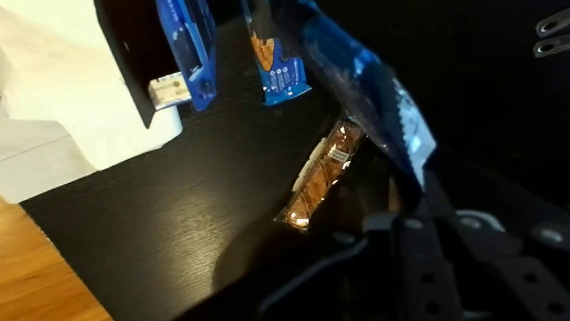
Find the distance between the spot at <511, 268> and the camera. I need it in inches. 4in from the camera.
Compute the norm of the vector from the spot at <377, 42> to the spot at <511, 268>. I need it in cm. roughly 40cm
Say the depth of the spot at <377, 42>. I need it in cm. I'd estimate 47cm.
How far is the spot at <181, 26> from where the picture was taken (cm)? Depth: 28cm.
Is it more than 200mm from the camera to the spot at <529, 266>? No
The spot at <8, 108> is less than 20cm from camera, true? No
